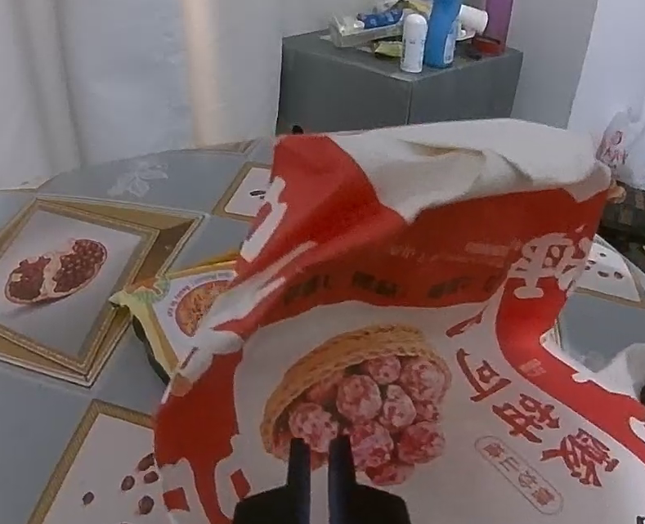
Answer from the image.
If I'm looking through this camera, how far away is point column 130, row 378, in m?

0.203 m

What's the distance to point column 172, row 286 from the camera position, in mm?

227 mm

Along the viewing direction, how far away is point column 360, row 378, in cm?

14.7 cm

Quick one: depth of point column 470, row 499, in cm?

13.1 cm

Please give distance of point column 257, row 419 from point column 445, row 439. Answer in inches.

2.4 in

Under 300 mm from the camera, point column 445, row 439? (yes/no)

Yes

